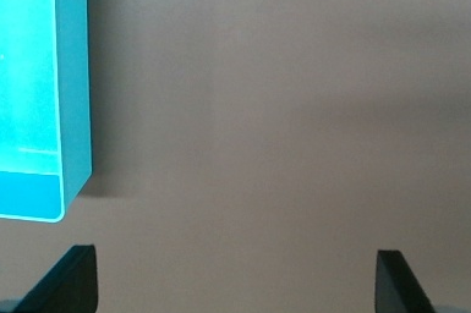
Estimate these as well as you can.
For alignment with the turquoise bin at [74, 69], the direction of travel is left.
In the wrist camera frame, the gripper points at the turquoise bin at [74, 69] by going up.
